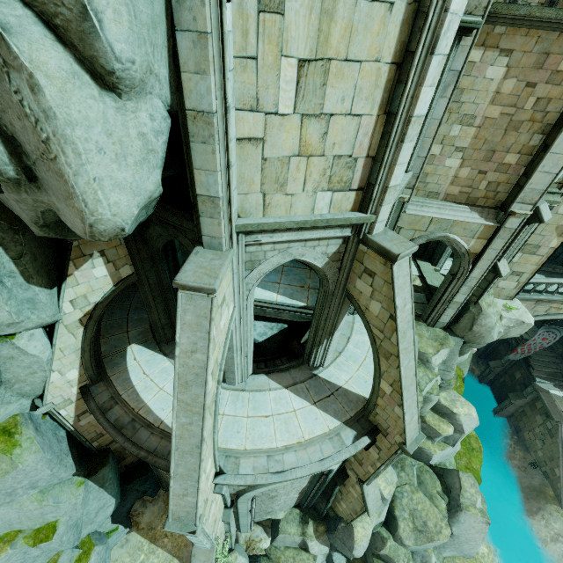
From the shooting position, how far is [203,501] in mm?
7695

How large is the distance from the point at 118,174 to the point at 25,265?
182 inches

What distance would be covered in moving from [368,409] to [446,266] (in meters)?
15.6

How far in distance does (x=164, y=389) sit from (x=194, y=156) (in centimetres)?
889

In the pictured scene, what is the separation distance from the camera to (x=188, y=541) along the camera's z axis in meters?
16.8

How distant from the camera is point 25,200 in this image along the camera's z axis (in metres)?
5.01

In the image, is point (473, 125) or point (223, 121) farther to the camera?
point (473, 125)

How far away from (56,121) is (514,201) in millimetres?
12473

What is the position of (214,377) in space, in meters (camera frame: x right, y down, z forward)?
(-1.61, 2.31, 6.75)

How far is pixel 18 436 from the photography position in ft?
30.6

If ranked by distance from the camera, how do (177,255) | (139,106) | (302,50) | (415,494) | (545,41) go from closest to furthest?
(139,106), (302,50), (545,41), (177,255), (415,494)

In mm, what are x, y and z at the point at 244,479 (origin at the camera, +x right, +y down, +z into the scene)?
(-1142, 6061, 8602)

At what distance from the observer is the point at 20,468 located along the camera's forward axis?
9.16 meters

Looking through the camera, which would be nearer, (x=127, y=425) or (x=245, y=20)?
(x=245, y=20)

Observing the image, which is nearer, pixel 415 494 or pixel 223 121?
pixel 223 121

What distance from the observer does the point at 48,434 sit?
10812 mm

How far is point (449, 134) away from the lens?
914cm

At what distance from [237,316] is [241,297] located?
75cm

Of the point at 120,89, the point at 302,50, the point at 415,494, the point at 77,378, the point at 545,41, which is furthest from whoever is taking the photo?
the point at 415,494

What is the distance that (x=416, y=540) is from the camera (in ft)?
52.7

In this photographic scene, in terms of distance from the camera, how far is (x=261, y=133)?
5359 millimetres

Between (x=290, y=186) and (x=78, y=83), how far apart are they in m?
3.89

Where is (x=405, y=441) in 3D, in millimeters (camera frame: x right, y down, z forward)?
(3983, 5109, 9008)
